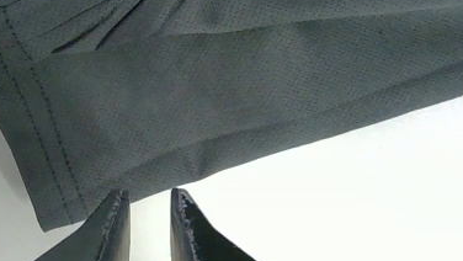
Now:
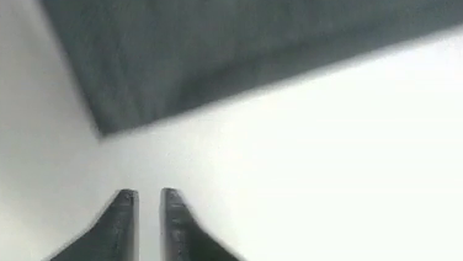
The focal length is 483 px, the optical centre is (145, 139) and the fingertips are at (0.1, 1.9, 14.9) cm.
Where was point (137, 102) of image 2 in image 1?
[81, 193]
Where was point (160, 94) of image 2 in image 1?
[101, 186]
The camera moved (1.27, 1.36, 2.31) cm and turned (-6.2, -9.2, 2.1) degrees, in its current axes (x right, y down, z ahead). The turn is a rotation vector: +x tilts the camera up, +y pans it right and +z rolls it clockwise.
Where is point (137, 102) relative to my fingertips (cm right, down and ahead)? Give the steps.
In image 1: (81, 193)
Lens distortion: small
Corrected for the turn = (81, 193) rotated by (6.2, 9.2, -2.1) degrees = (160, 141)
Parallax in y = 141 - 102 = 39 px
Pixels from centre = 141 - 139 = 2 px
Depth = (focal length × move down - pixels from centre × move ahead) / parallax = (483 × 1.36 - 2 × 2.31) / 39 = (656.88 - 4.62) / 39 = 652.26 / 39 = 16.7 cm
Right of the camera = (x - centre x) × depth / focal length = (137 - 145) × 16.7 / 483 = -0.3 cm
Down from the camera = (y - centre y) × depth / focal length = (102 - 139) × 16.7 / 483 = -1.3 cm
Offset = (right, down, depth) - fingertips = (-0.3, -1.3, 16.7) - (0.1, 1.9, 14.9) = (-0.4, -3.2, 1.8) cm
Between the fingers? no
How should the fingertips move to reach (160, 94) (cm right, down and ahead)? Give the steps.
In image 1: (101, 186)
Lens distortion: small
Corrected for the turn = (101, 186) rotated by (6.2, 9.2, -2.1) degrees = (180, 134)
Parallax in y = 134 - 94 = 40 px
Pixels from centre = 134 - 139 = -5 px
Depth = (focal length × move down - pixels from centre × move ahead) / parallax = (483 × 1.36 - (-5) × 2.31) / 40 = (656.88 - (-11.55)) / 40 = 668.43 / 40 = 16.7 cm
Right of the camera = (x - centre x) × depth / focal length = (160 - 145) × 16.7 / 483 = 0.5 cm
Down from the camera = (y - centre y) × depth / focal length = (94 - 139) × 16.7 / 483 = -1.6 cm
Offset = (right, down, depth) - fingertips = (0.5, -1.6, 16.7) - (0.1, 1.9, 14.9) = (0.4, -3.5, 1.8) cm
Between the fingers? no
